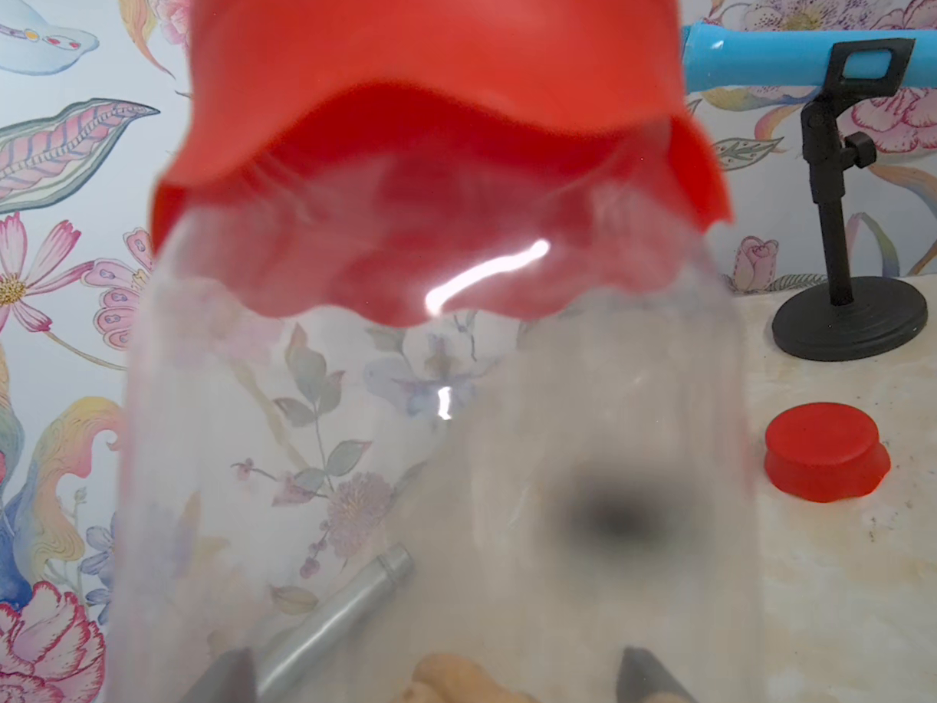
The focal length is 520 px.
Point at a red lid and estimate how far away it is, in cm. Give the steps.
Position in the image: (826, 461)
Opposite edges: (817, 402), (833, 500)
Apparent size = sqrt((833 - 817)^2 + (500 - 402)^2) = 99 px
Actual size: about 6.9 cm
Depth = focal length * actual size / apparent size = 520 * 6.9 / 99 = 36.2 cm
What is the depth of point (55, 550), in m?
0.374
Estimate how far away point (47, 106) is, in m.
0.375
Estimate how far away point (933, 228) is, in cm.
52.4
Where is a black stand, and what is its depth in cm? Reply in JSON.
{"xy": [853, 320], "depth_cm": 45.8}
